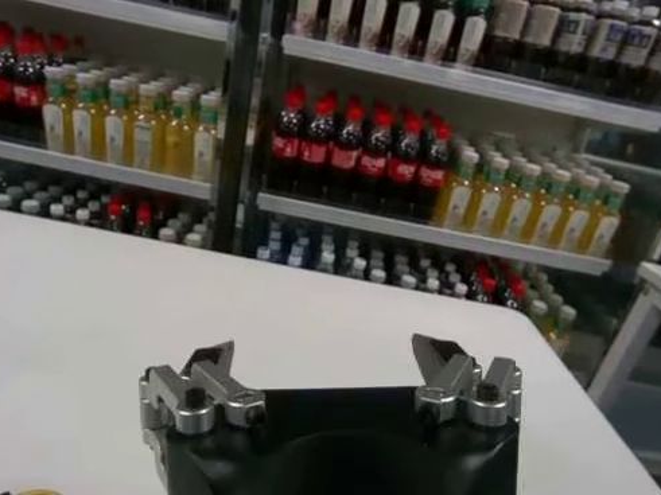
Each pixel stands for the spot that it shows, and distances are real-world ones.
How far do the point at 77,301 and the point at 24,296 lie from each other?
0.05m

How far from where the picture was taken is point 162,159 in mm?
1059

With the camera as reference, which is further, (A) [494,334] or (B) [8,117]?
(B) [8,117]

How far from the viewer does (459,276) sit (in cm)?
122.9

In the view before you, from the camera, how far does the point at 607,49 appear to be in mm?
963

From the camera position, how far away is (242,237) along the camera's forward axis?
3.368ft

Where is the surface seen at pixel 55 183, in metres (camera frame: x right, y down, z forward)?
(-0.792, -0.184, 1.256)

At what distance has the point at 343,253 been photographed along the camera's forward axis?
122.5cm

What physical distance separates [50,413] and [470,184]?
3.164ft

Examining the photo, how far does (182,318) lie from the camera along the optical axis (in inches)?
17.30

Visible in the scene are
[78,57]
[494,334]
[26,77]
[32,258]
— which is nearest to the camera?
[32,258]

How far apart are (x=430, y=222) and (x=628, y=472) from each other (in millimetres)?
765

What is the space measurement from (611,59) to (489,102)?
0.33 metres

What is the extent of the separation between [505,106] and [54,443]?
4.292ft

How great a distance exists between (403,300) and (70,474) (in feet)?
1.31

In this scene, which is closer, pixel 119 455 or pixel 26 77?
pixel 119 455

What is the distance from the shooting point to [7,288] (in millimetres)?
422

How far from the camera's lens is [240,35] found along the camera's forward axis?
0.85m

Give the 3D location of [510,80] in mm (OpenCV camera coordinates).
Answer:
(390, -362, 979)

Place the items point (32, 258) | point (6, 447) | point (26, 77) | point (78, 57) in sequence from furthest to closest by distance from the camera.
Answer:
point (78, 57), point (26, 77), point (32, 258), point (6, 447)

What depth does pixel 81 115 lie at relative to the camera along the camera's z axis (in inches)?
39.79

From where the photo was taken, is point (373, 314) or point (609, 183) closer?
point (373, 314)

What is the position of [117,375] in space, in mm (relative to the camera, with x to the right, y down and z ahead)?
(-172, 104, 352)
